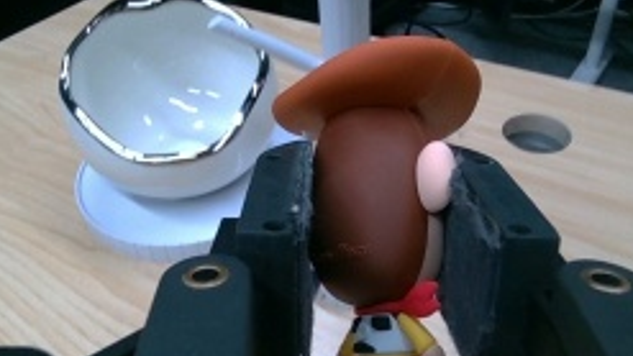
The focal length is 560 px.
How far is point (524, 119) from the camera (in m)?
0.439
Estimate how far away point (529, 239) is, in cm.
7.3
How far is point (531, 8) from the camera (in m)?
1.965
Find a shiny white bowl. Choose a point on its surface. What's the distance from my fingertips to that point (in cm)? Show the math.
Where the fingertips would meet: at (371, 203), depth: about 11.2 cm
Shiny white bowl: at (167, 88), depth: about 39.7 cm
Forward = object depth - fingertip depth = 39.7 - 11.2 = 28.5 cm
Right of the fingertips: about -12.2 cm
Down from the fingertips: about -6.6 cm
Total distance = sqrt(forward^2 + right^2 + down^2) = sqrt(28.5^2 + (-12.2)^2 + (-6.6)^2) = 31.7 cm
